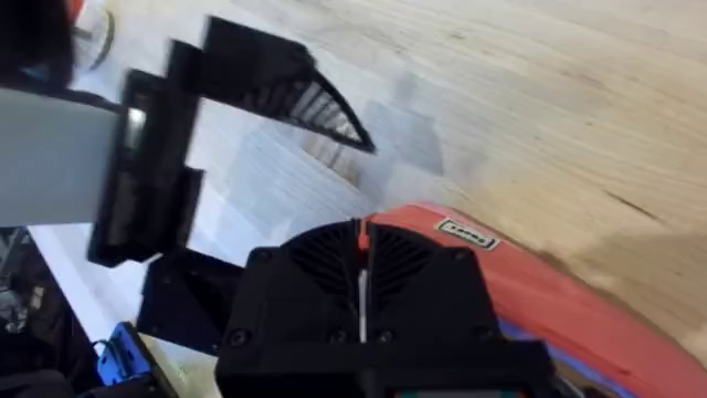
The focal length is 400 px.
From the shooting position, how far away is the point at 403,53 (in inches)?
13.56

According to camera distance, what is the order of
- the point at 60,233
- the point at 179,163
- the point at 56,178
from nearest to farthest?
the point at 56,178
the point at 179,163
the point at 60,233

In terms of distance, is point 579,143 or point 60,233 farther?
point 60,233

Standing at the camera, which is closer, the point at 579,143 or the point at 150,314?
the point at 150,314

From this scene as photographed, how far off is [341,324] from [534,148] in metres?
0.216

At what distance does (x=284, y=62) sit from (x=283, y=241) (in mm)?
205

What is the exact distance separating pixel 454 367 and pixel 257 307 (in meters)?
0.061

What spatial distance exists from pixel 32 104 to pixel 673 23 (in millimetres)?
345

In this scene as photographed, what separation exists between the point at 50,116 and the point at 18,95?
1.3 cm

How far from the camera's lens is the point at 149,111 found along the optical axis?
196 millimetres

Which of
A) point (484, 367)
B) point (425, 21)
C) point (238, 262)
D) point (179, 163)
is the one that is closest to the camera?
point (484, 367)

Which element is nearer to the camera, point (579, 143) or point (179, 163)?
point (179, 163)

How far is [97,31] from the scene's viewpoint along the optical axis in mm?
602

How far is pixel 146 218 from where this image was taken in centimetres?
21.4

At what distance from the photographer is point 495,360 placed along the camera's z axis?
0.099m

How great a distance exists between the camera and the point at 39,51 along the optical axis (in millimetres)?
180

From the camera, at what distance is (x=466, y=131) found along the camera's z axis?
30.7cm

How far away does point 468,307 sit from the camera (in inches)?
4.80

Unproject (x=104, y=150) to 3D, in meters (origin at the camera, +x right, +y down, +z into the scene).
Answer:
(-0.119, -0.020, 0.190)

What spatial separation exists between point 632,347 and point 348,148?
24.4 centimetres

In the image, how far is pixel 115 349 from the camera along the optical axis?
0.470 metres

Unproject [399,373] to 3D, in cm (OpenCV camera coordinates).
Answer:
(1.0, 4.3, 9.7)

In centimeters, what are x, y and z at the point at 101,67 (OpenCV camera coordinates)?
(-38.0, -18.5, 59.7)
